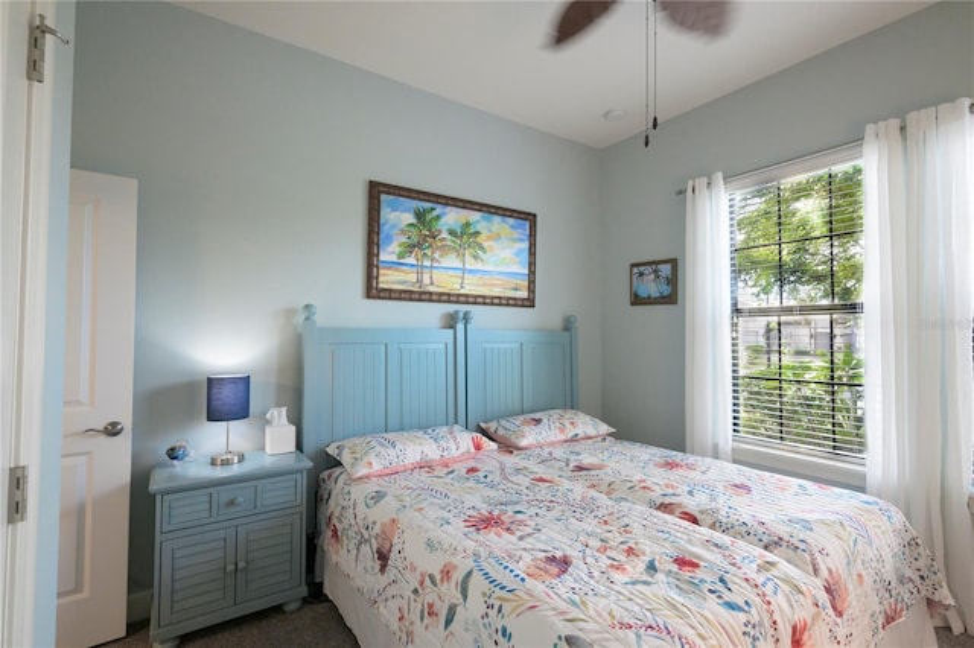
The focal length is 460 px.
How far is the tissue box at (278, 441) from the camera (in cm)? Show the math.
Edge pixels: (264, 439), (296, 439)
Real size ≈ 16.5 cm
Size in the image = 296 − 264 = 32 px
Depth = focal length × real size / size in the image = 460 × 16.5 / 32 = 237.2 cm
